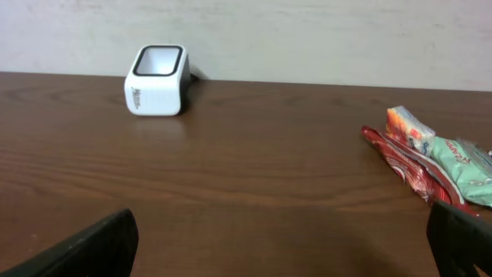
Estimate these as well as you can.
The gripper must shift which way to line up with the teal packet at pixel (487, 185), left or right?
right

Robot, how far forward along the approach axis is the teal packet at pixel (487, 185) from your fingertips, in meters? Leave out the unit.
0.180

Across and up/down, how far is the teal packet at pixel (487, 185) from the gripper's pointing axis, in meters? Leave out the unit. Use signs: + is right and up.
[0.223, -0.111]

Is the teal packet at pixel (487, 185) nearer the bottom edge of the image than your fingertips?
no

